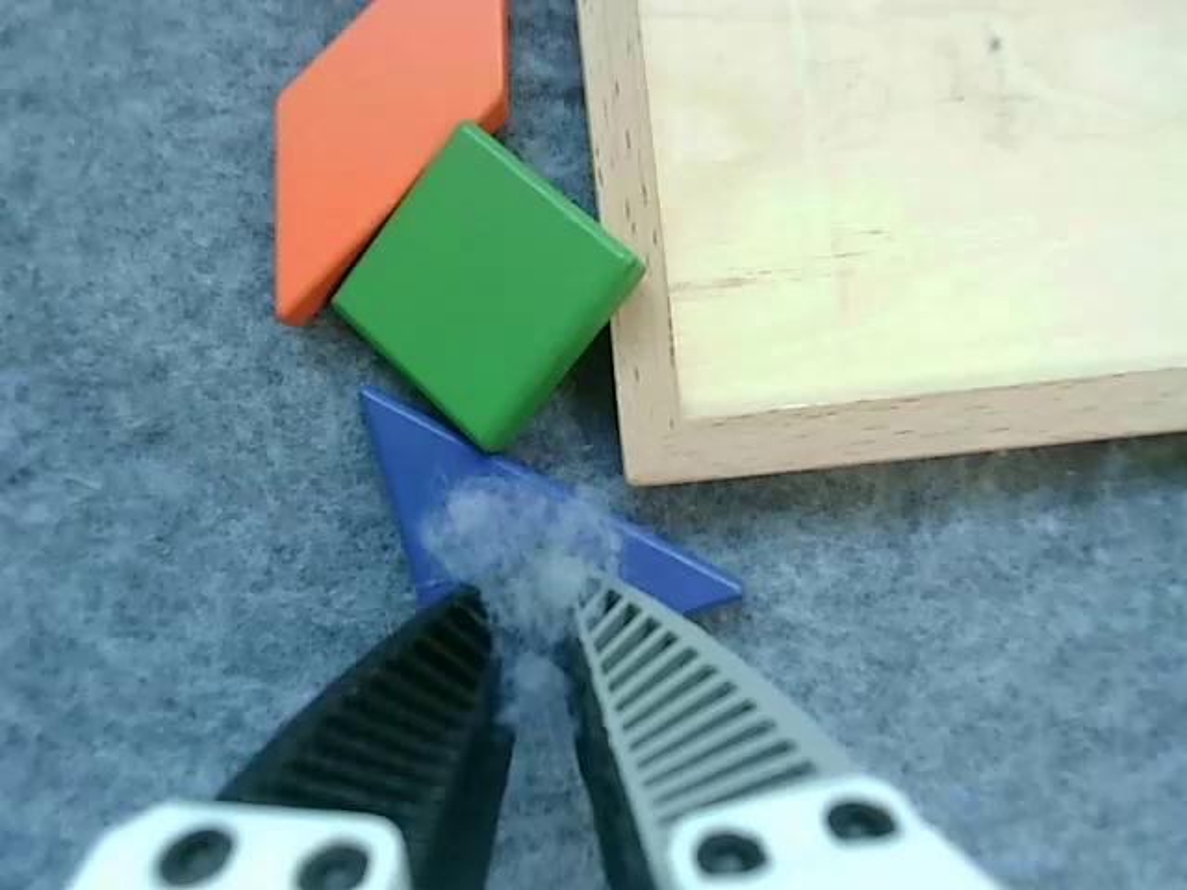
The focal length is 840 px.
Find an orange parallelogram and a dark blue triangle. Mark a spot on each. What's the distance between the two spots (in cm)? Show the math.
Orange parallelogram: pixel (381, 130), depth ~ 12.6 cm
Dark blue triangle: pixel (447, 503), depth ~ 12.3 cm
Gap in the image plane ~ 5.7 cm
Depth gap = 12.6 - 12.3 = 0.3 cm
Total distance = sqrt(gap in the image plane**2 + depth gap**2) = sqrt(5.7**2 + 0.3**2) = 5.7 cm
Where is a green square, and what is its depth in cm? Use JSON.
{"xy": [486, 279], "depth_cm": 11.9}
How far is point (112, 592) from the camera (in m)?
0.131
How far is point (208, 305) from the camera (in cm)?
13.4
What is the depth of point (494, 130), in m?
0.130
